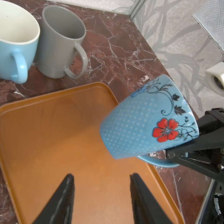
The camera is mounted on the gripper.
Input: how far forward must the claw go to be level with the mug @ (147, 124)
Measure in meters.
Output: Along where the gripper points, the separation between its tips and the mug @ (147, 124) is 0.063 m.
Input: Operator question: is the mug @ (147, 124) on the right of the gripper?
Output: yes
